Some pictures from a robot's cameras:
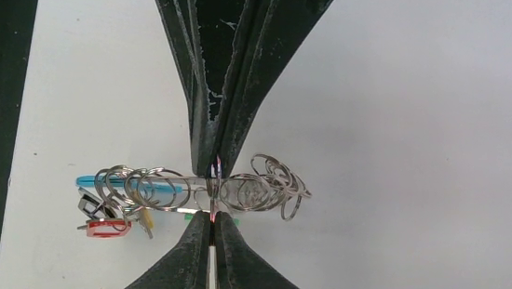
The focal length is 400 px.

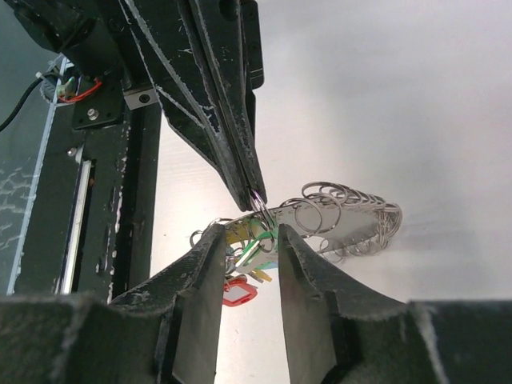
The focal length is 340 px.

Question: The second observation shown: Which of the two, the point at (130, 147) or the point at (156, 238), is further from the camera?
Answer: point at (130, 147)

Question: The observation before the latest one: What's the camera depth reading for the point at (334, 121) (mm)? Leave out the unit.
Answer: 395

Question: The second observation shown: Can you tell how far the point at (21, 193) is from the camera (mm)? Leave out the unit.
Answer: 414

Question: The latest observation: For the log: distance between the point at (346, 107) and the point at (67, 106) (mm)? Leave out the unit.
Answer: 359

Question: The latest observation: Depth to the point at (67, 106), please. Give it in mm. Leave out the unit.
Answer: 455

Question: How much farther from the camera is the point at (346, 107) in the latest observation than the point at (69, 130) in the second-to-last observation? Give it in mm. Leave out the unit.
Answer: 66

